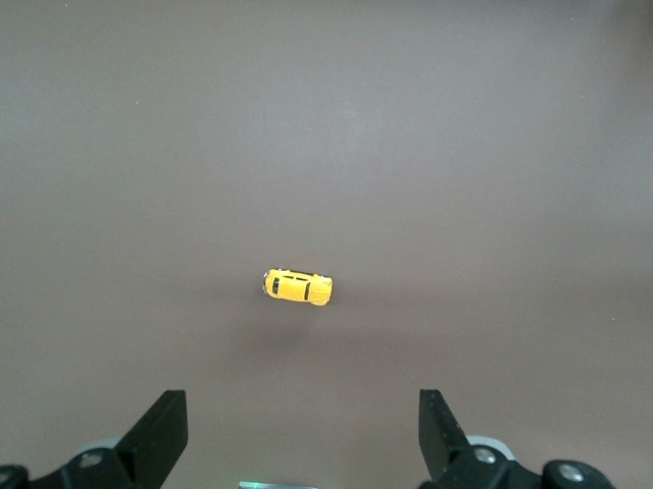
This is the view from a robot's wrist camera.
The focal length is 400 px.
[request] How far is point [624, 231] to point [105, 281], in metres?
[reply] Roughly 0.851 m in a straight line.
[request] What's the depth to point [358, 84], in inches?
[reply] 23.7 in or so.
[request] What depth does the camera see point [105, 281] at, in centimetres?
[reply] Close to 65.2 cm.
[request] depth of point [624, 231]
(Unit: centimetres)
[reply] Its depth is about 63.0 cm.
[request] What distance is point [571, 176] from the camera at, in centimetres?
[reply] About 61.8 cm.
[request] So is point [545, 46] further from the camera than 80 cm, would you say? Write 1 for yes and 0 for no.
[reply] 0
